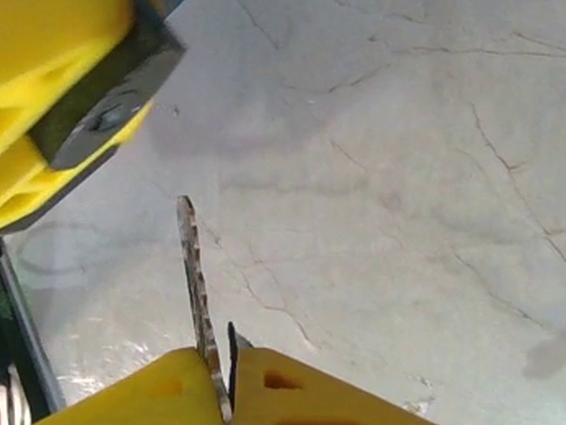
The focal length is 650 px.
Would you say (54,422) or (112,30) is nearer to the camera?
(54,422)

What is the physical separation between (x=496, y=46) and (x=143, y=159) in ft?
0.53

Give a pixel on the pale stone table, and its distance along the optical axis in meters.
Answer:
[486, 76], 0.138 meters

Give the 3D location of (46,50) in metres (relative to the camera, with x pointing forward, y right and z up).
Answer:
(0.088, -0.034, 0.023)

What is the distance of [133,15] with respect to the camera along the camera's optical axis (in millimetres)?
97

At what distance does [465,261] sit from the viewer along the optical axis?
0.14 meters

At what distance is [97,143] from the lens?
0.12 m

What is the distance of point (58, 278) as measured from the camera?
339 mm

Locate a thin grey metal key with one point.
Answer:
[197,274]

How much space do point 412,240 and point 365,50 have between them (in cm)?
4.9

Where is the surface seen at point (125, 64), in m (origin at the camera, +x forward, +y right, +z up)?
(0.098, -0.025, 0.023)

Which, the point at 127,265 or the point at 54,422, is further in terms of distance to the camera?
the point at 127,265

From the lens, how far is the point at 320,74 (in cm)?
17.7

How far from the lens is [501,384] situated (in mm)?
138

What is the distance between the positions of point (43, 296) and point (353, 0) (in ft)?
0.87

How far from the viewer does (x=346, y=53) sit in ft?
0.56

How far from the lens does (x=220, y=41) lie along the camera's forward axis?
0.708 ft

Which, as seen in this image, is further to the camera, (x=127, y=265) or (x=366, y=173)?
(x=127, y=265)

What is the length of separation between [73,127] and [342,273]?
0.09 meters
